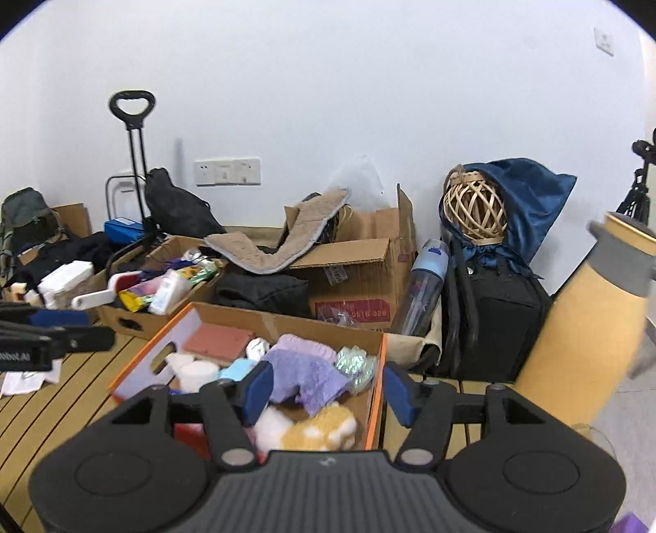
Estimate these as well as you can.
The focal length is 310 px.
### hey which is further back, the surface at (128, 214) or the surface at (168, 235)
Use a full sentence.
Between the surface at (128, 214) and the surface at (168, 235), the more distant from the lens is the surface at (128, 214).

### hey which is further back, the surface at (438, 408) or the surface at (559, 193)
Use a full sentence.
Between the surface at (438, 408) and the surface at (559, 193), the more distant from the lens is the surface at (559, 193).

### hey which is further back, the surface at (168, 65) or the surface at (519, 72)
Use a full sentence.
Between the surface at (168, 65) and the surface at (519, 72), the more distant from the lens is the surface at (168, 65).

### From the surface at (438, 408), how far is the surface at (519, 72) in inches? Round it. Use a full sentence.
The real-world distance between the surface at (438, 408) and the surface at (519, 72) is approximately 39 in.

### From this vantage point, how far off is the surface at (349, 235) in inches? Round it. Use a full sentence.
The z-distance from the camera to the surface at (349, 235) is 31 in.

